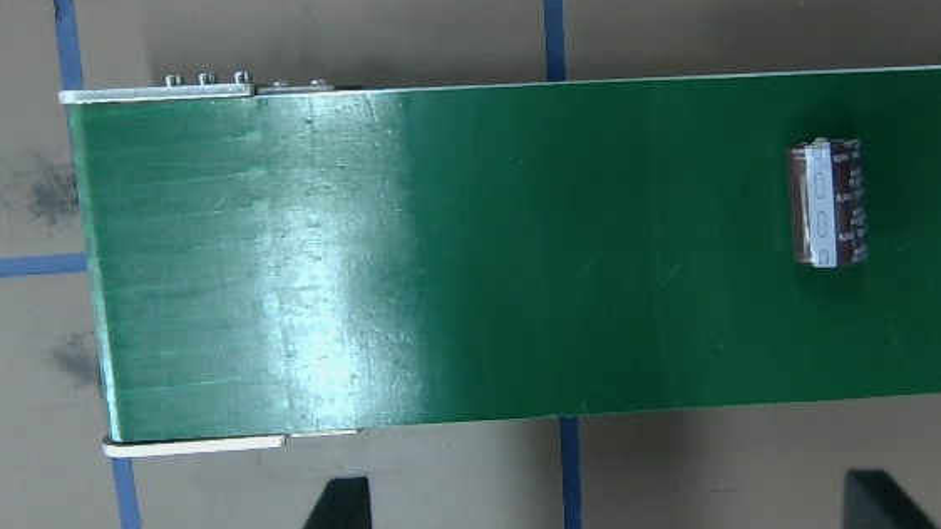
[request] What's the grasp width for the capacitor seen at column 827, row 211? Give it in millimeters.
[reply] 30
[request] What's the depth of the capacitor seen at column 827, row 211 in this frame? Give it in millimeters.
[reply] 334
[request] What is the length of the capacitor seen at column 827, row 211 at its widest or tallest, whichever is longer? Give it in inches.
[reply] 2.2
